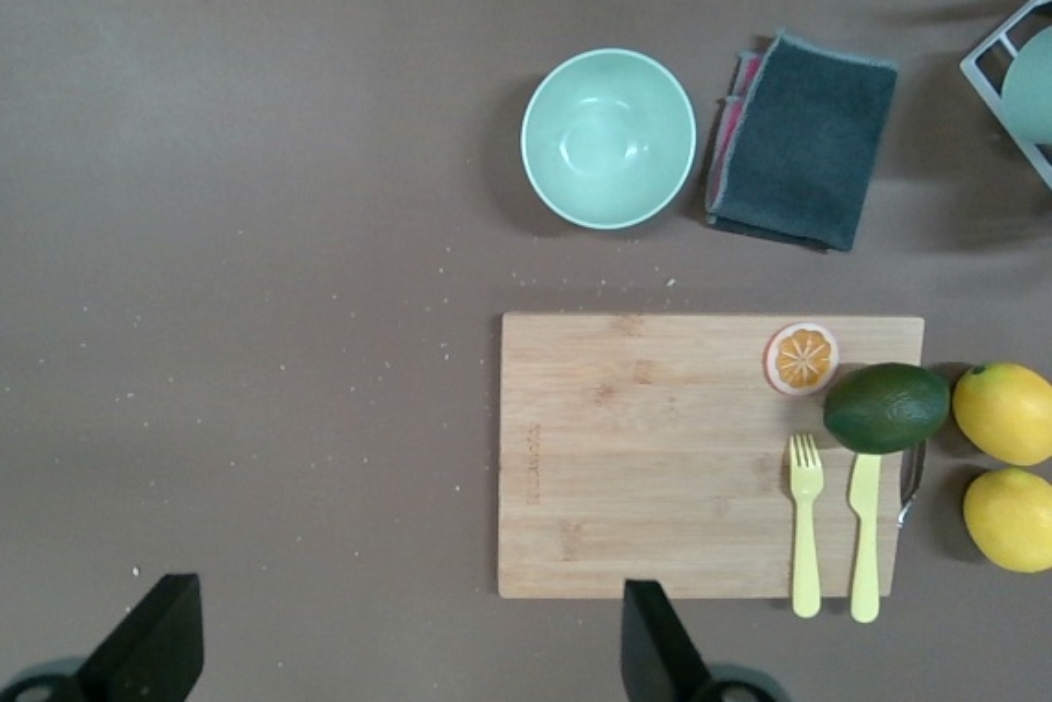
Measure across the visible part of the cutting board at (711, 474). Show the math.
Actual size ≈ 23.5 cm
Opposite edges: (711, 316), (711, 597)
Apparent size = 597 − 316 = 281 px
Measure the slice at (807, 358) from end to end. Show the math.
Actual size ≈ 5.6 cm
Opposite edges: (765, 358), (836, 358)
Apparent size = 836 − 765 = 71 px
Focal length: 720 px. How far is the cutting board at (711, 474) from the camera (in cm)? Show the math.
Distance = focal length × actual size / apparent size = 720 × 23.5 / 281 = 60.2 cm
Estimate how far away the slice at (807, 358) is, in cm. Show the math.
Distance = focal length × actual size / apparent size = 720 × 5.6 / 71 = 56.8 cm
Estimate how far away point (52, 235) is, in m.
0.55
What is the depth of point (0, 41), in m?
0.53
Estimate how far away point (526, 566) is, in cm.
58.6
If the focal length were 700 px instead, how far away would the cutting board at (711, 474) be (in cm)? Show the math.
Distance = focal length × actual size / apparent size = 700 × 23.5 / 281 = 58.5 cm
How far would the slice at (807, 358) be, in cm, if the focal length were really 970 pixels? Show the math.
Distance = focal length × actual size / apparent size = 970 × 5.6 / 71 = 76.5 cm
